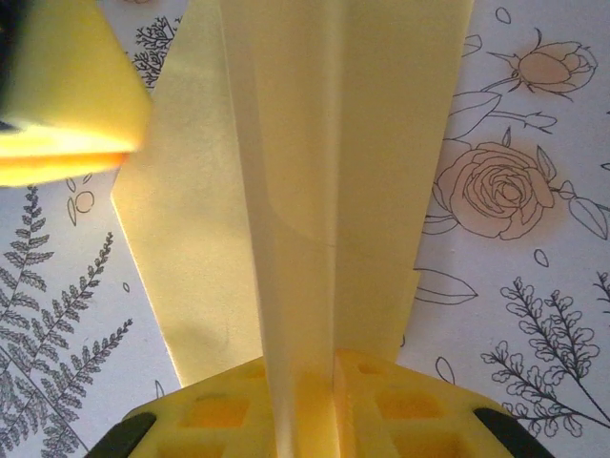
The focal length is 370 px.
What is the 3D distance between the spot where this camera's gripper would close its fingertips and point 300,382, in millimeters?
4

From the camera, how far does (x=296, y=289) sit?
0.096m

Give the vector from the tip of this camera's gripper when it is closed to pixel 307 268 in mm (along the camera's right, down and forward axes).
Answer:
(-1, -25, 4)

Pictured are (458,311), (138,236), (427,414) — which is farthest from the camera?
(138,236)

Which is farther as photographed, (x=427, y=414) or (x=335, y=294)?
(x=335, y=294)

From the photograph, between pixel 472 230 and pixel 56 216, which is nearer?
pixel 472 230

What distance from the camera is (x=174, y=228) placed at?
11.2 centimetres

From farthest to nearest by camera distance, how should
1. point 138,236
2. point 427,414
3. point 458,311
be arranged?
point 138,236, point 458,311, point 427,414

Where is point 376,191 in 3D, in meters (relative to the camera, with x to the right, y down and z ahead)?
(0.019, -0.010, 0.102)

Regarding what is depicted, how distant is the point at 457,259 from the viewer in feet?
0.315

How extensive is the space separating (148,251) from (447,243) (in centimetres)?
8.6

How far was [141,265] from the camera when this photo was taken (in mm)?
112

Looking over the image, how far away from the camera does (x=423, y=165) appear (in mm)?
102

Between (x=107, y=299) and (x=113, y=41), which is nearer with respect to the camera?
(x=113, y=41)

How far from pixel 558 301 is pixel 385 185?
5.1cm

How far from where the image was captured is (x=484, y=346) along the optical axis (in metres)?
0.090

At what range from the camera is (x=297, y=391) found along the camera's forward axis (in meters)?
0.090

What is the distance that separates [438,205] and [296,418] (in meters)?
0.065

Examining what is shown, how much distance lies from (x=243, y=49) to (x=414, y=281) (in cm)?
8.7

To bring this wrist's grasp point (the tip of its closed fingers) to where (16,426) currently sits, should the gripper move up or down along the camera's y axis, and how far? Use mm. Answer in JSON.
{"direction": "down", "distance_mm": 22}

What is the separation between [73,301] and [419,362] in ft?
0.338

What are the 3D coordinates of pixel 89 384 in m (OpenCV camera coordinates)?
(-0.063, 0.045, 0.107)

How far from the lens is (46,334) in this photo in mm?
113

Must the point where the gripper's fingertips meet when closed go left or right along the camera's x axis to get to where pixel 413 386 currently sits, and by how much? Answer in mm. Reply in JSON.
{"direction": "right", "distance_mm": 19}

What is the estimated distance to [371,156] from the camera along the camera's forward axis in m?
0.103

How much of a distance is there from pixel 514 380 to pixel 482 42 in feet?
0.304

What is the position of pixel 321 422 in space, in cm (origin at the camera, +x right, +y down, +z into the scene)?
(0.3, 4.7, 9.0)
